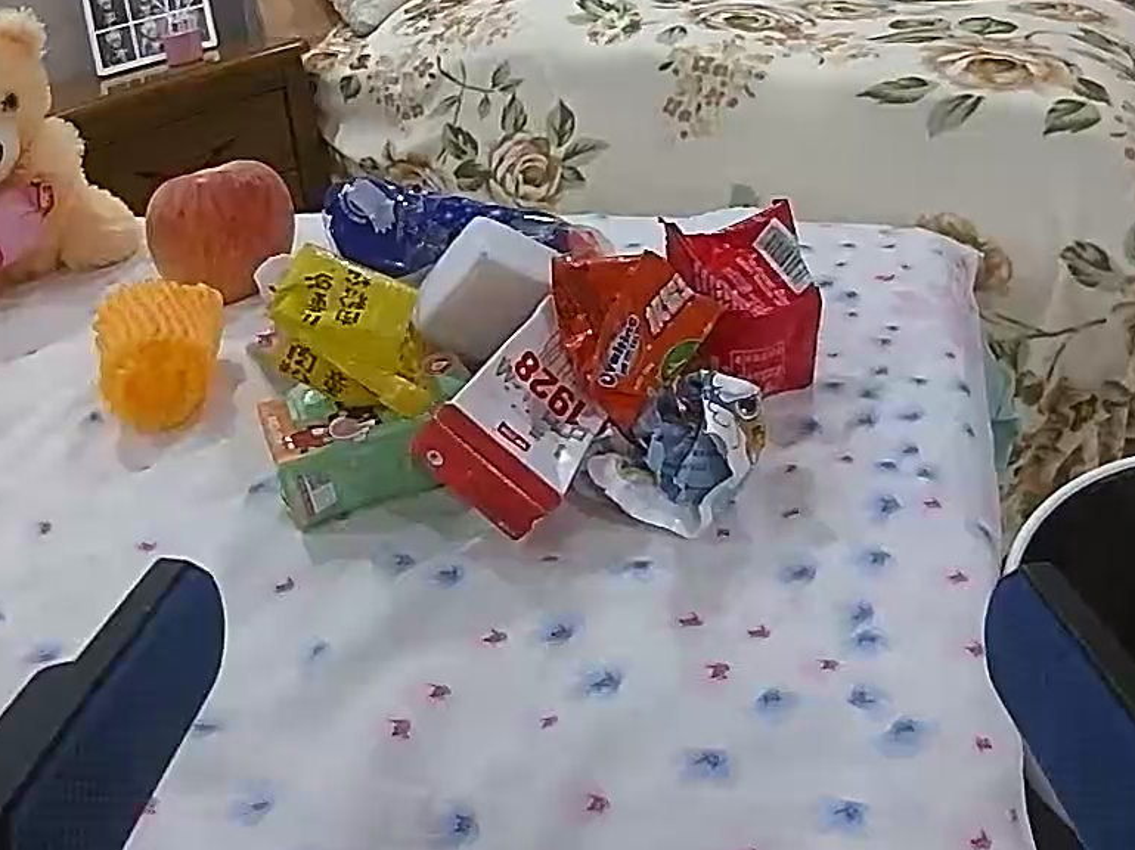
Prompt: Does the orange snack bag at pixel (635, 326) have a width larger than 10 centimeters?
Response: No.

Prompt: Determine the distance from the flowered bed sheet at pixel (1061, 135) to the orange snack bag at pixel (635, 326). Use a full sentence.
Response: The direct distance between the flowered bed sheet at pixel (1061, 135) and the orange snack bag at pixel (635, 326) works out to 71.7 centimeters.

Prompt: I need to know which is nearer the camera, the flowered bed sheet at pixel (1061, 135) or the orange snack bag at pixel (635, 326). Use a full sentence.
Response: Comparing how far the flowered bed sheet at pixel (1061, 135) and the orange snack bag at pixel (635, 326) are from the camera, the nearer is the orange snack bag.

